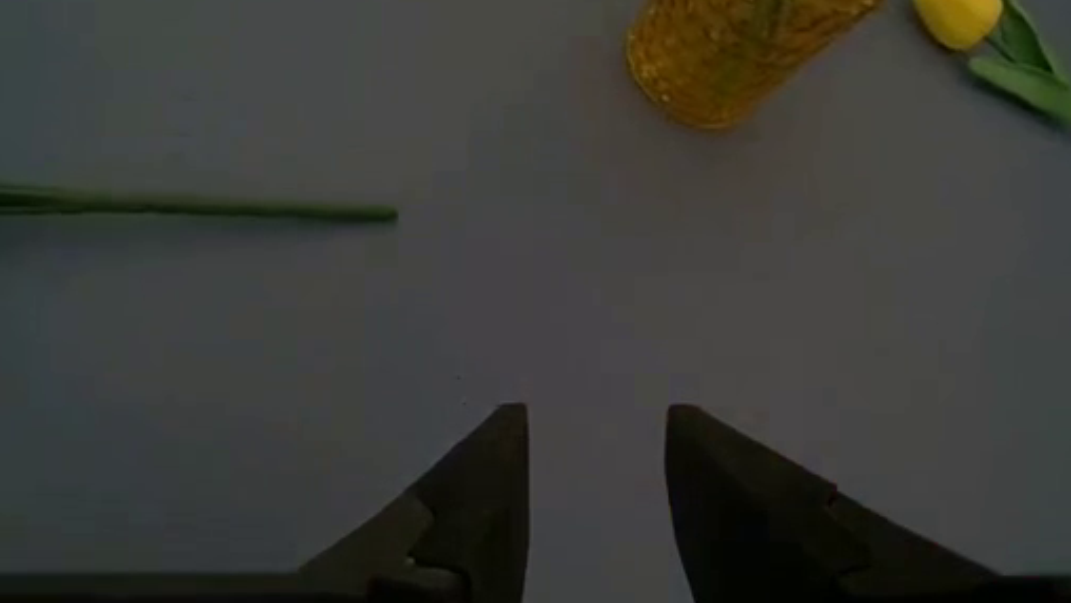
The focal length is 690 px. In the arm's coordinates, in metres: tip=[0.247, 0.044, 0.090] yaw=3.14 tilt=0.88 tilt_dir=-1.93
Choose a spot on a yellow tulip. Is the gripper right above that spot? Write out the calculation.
Yellow tulip: pixel (958, 1)
Going straight down, the gripper lands at: (437, 536)
Gap right in the picture ≈ 0.255 m
Gap up in the picture ≈ 0.283 m
Picture right, in the arm's axes = (cos(yaw), sin(yaw)) = (cos(3.14), sin(3.14)) = (-1.000, 0.002)
Picture up, in the arm's axes = (-sin(yaw), cos(yaw)) = (-0.002, -1.000)
Move = gap right × picture right + gap up × picture up = 0.255 × (-1.000, 0.002) + 0.283 × (-0.002, -1.000) = (-0.256, -0.282) m
Goal = tip + move = (0.247, 0.044) + (-0.256, -0.282) = (-0.009, -0.238) m
Length of the move = √((-0.256)² + (-0.282)²) = 0.381 m
Lined up (within 0.02 m)? 0.381 ≥ 0.02, so no
